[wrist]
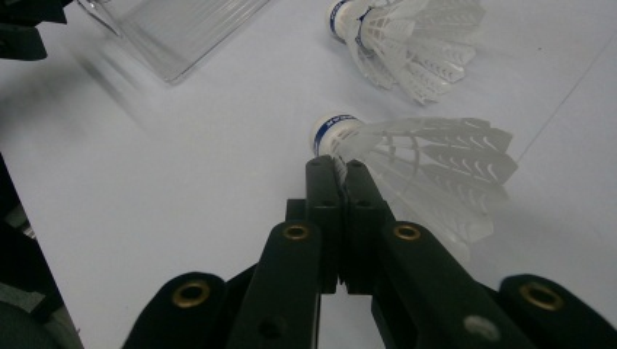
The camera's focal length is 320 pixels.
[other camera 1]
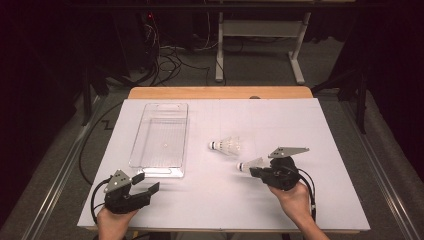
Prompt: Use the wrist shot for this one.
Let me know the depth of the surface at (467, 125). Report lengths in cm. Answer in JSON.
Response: {"value_cm": 12.2}

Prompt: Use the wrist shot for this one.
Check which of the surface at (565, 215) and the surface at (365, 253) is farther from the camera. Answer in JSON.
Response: {"value": "surface at (565, 215)"}

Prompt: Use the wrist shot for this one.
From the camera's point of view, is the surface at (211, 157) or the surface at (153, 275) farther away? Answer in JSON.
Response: {"value": "surface at (211, 157)"}

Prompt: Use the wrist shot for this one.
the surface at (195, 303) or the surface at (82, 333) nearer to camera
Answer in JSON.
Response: {"value": "surface at (195, 303)"}

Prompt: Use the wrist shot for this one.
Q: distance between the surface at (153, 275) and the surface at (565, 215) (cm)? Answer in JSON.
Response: {"value_cm": 21.4}

